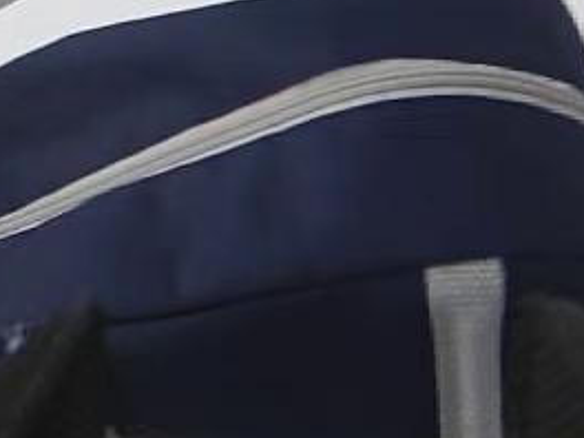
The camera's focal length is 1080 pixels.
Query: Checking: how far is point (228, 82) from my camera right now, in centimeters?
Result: About 32.8 cm.
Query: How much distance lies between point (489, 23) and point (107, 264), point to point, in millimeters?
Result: About 134 mm.
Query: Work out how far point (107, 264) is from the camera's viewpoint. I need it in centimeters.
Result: About 30.7 cm.
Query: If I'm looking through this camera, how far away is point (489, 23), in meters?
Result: About 0.325 m.
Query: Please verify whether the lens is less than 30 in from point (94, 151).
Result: Yes.
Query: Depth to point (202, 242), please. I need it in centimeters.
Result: About 30.2 cm.
